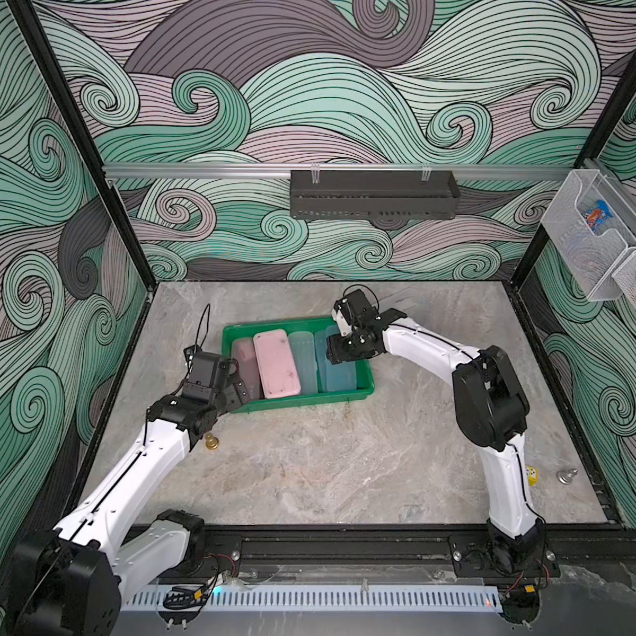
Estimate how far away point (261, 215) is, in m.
1.100
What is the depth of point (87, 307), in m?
0.947
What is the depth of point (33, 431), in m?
0.764
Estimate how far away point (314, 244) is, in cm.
117.5
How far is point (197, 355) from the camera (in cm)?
64.1
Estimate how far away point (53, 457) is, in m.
0.821
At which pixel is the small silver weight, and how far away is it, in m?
(564, 476), 0.831 m
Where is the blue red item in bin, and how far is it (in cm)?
(599, 213), 84.7 cm
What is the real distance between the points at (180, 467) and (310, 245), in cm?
69.7
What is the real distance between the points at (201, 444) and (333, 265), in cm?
65.0
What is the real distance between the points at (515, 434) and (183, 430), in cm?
49.5
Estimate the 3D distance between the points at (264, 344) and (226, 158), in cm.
47.9
